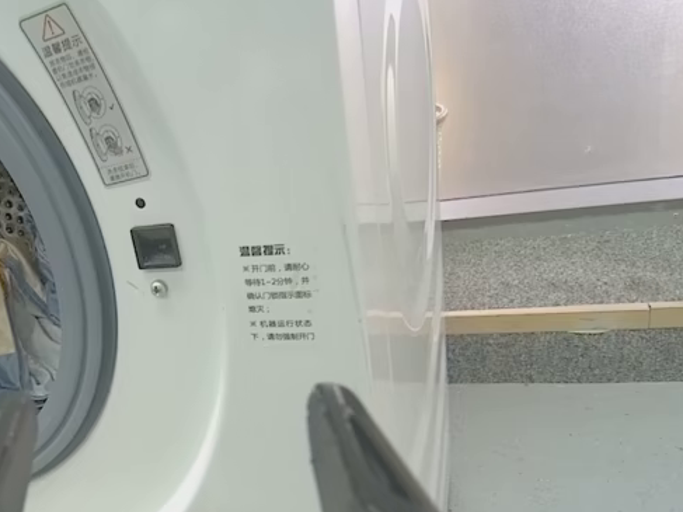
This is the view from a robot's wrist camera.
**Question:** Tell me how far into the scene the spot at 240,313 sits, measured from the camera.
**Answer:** 30.4 cm.

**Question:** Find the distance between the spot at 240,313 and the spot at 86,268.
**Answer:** 8.6 cm.

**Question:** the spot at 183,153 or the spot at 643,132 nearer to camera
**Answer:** The spot at 183,153.

